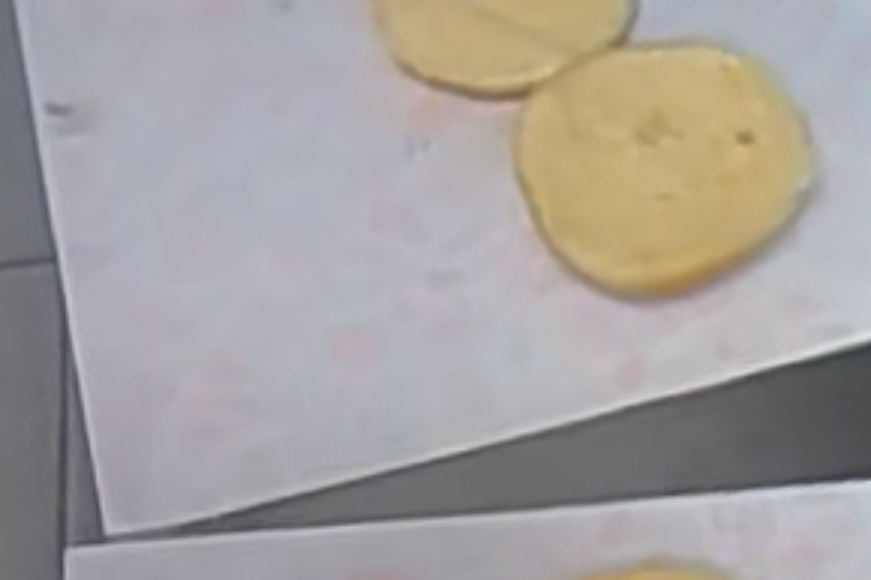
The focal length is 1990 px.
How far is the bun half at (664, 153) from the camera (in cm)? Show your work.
Edge pixels: (514, 164), (815, 164)
Actual size ≈ 9.7 cm
Apparent size = 815 - 514 = 301 px
Depth = focal length * actual size / apparent size = 1990 * 9.7 / 301 = 64.1 cm
